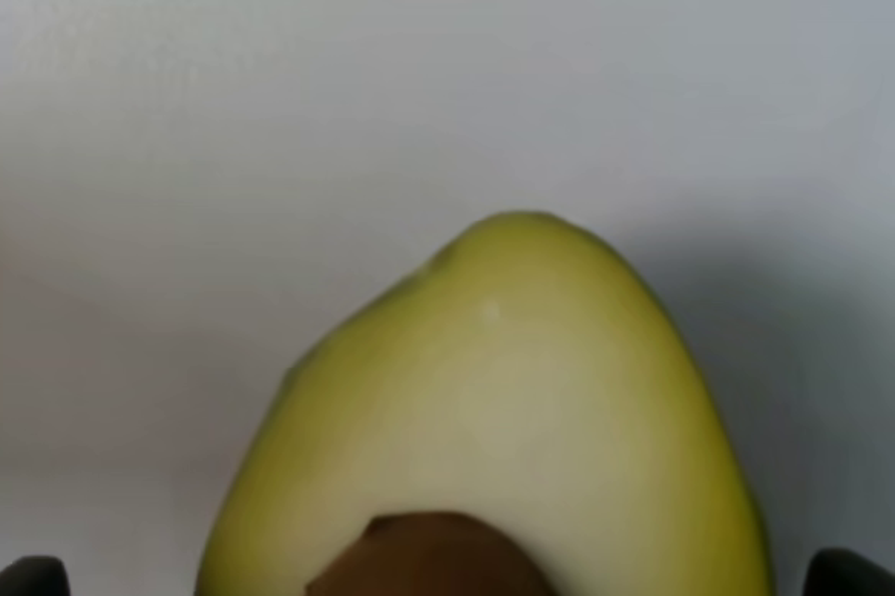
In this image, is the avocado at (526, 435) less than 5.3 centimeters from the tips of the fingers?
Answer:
Yes.
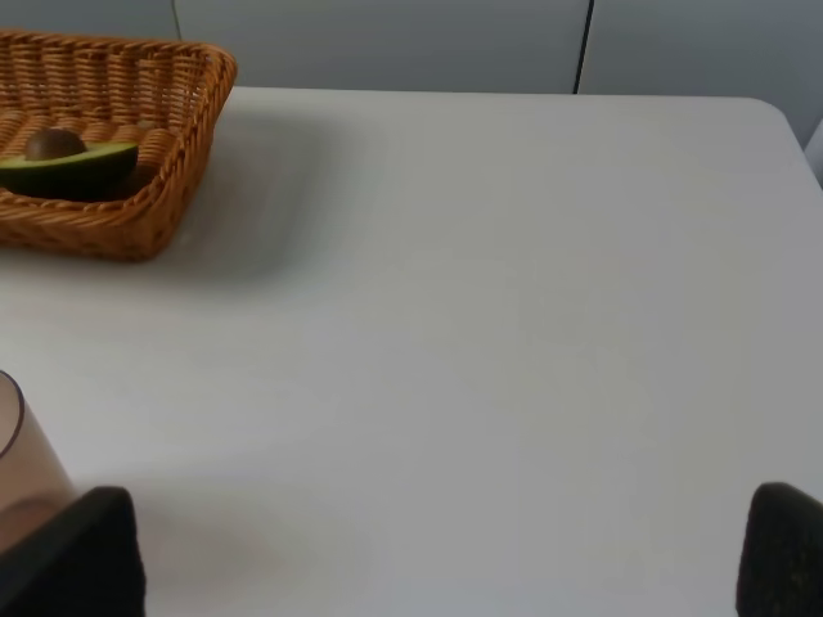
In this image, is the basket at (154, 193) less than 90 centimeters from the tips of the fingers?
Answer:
Yes.
